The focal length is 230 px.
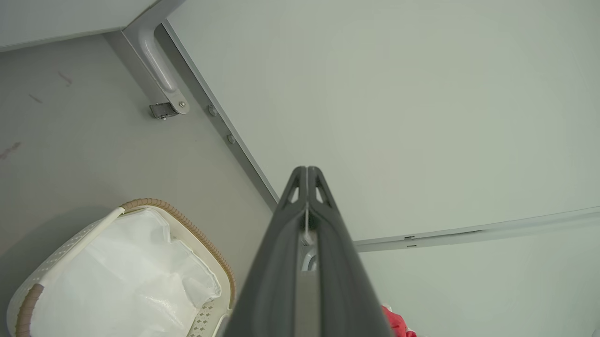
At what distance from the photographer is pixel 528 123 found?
529 millimetres

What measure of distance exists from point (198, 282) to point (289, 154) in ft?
1.394

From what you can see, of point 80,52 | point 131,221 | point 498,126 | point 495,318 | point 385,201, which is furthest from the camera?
point 495,318

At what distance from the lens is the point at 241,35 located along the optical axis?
1.822 feet

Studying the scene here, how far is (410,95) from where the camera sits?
22.08 inches

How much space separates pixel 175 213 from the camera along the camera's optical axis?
391mm

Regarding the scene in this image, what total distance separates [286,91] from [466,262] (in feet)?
3.103

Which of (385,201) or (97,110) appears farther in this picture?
(385,201)

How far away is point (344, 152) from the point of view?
69.3 centimetres

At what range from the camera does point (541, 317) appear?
0.995 meters

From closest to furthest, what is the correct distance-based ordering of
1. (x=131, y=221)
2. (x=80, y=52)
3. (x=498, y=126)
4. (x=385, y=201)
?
(x=131, y=221), (x=80, y=52), (x=498, y=126), (x=385, y=201)

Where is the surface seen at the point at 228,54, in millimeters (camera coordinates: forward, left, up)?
(588, 191, 275)

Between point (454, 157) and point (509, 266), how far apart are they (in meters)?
0.596

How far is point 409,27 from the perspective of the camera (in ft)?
1.574

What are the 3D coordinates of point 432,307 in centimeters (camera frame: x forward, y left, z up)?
(109.7, -65.0, -73.8)

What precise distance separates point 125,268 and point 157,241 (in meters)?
0.063

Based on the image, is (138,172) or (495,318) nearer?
(138,172)

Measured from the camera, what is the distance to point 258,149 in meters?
0.747

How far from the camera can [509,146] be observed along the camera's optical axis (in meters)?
0.573

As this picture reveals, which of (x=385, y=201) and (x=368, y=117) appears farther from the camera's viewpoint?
(x=385, y=201)

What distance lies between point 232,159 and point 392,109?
1.759 ft

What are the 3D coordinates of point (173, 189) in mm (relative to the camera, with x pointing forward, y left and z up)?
(564, 321, -75)

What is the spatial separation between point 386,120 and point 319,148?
0.685 ft
